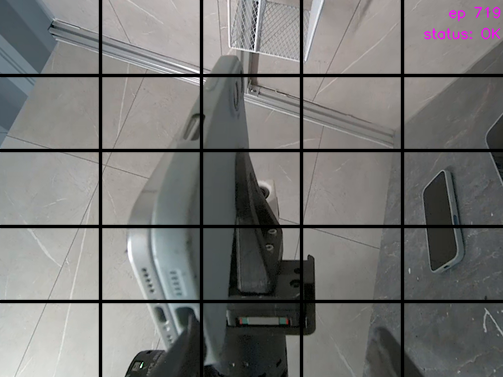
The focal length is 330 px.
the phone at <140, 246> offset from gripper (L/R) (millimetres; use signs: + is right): -39
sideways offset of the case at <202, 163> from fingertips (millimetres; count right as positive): -27
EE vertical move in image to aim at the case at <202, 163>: up
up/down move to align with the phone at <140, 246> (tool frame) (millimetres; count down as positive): -25
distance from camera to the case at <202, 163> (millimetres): 114
